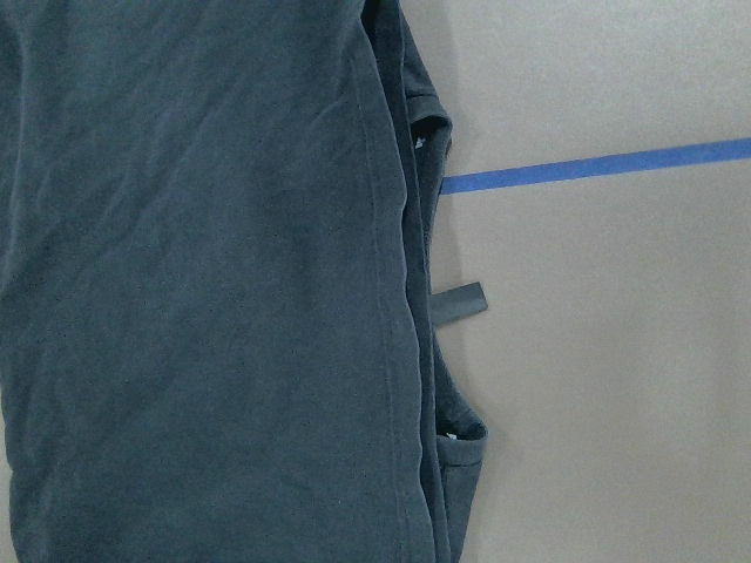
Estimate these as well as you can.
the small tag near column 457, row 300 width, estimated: 18 mm
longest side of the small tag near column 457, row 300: 31 mm
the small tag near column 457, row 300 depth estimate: 309 mm
